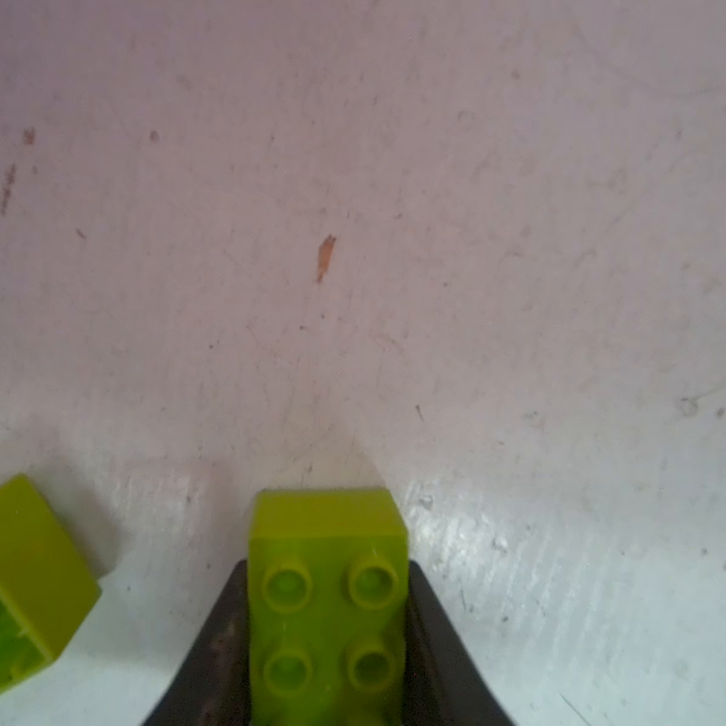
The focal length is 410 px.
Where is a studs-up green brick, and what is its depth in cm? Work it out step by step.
Pixel: (330, 540)
Endpoints: (248, 607), (403, 607)
Size in pixels = 403 - 248 = 155 px
Actual size ~ 3.0 cm
Depth = focal length * actual size / size in pixels = 410 * 3.0 / 155 = 7.9 cm
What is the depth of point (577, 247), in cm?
9.3
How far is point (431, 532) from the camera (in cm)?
10.1
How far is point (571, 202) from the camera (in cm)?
9.1
